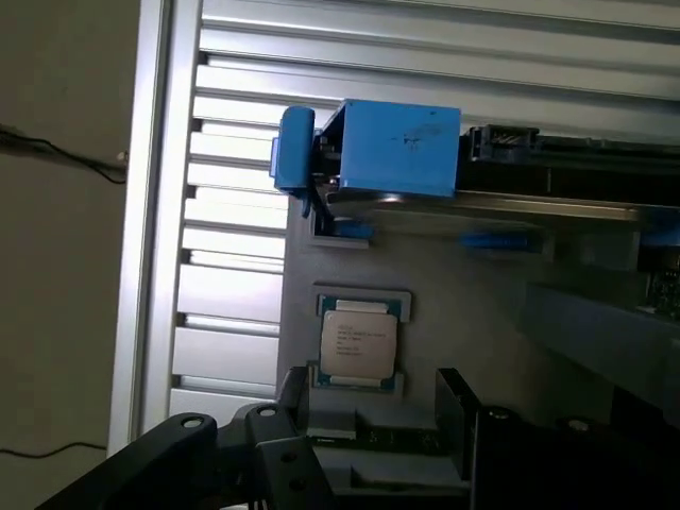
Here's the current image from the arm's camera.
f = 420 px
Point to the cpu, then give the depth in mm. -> x=359, y=342, 233 millimetres
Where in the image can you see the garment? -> I don't see any garment in this image.
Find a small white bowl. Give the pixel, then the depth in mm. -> There isn't a small white bowl in this view.
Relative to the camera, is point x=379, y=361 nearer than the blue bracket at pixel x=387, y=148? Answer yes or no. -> no
